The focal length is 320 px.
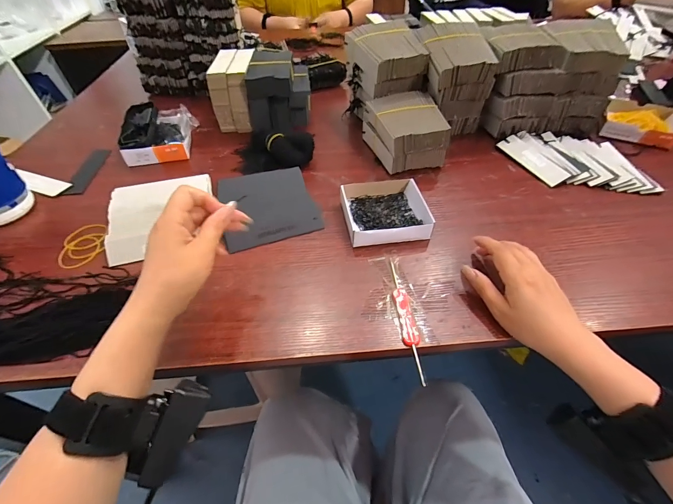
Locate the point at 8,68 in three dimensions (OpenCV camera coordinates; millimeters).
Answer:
(-1508, -843, 1457)

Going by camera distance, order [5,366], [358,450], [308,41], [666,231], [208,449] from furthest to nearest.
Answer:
[308,41], [208,449], [358,450], [666,231], [5,366]

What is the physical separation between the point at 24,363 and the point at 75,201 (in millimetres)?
265

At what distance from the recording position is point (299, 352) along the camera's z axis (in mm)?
312

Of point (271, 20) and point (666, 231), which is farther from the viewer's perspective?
point (271, 20)

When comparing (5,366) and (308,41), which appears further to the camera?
(308,41)

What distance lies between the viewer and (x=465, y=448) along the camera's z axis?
0.442 metres

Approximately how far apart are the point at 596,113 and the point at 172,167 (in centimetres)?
75.0

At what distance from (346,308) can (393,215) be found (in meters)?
0.164

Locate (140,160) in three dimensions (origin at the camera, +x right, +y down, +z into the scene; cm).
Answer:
(-32.6, -15.2, 52.7)

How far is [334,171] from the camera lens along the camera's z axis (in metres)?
0.526

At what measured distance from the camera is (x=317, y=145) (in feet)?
1.909

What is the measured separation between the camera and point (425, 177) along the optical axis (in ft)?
1.675

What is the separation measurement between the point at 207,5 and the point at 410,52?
1.367ft

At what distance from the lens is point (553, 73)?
1.656ft

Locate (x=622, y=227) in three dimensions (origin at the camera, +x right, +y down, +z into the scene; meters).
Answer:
(0.387, -0.033, 0.429)

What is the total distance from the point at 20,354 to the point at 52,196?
0.279 meters

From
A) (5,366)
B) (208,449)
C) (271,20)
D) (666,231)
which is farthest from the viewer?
(271,20)

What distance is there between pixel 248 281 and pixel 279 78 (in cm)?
36.3

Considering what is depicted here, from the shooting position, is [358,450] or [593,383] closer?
[593,383]

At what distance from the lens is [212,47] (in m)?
0.657

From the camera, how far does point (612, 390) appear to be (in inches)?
10.24

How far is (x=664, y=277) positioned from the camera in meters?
0.354
